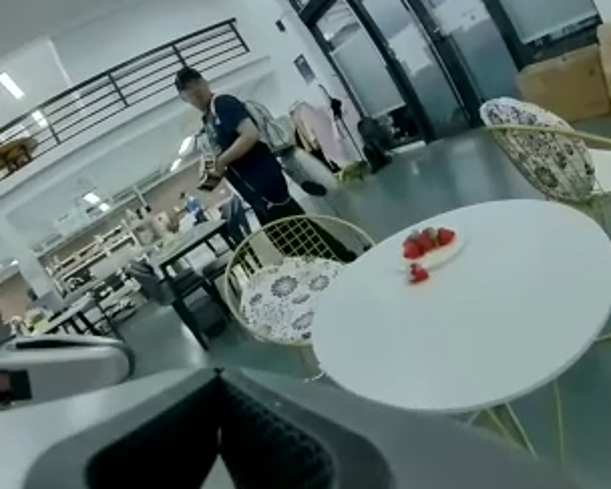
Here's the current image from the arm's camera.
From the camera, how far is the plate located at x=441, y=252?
roughly 1.8 ft

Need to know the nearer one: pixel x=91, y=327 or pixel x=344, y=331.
pixel x=344, y=331

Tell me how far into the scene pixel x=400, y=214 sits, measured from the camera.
roughly 9.6 ft

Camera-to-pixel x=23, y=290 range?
roughly 11.3 ft

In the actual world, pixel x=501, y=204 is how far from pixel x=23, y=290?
roughly 18.3 ft

